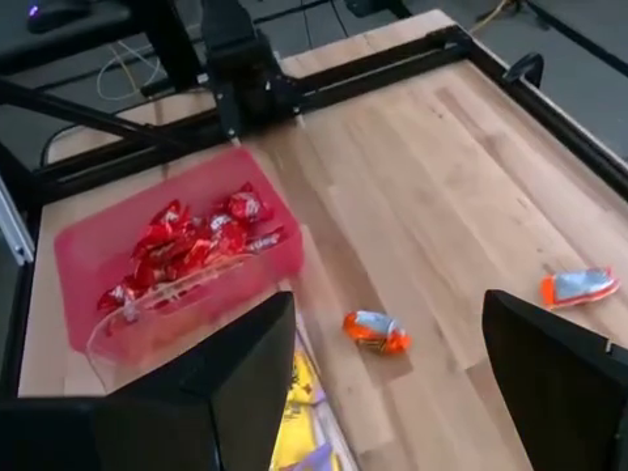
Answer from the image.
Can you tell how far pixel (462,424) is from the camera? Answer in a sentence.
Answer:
By my estimate, pixel (462,424) is 37.0 centimeters from the camera.
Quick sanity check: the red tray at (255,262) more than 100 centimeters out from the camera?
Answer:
no
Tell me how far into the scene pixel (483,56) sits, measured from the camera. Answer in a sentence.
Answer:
Pixel (483,56) is at a depth of 67.7 centimeters.
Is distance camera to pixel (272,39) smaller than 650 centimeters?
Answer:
yes
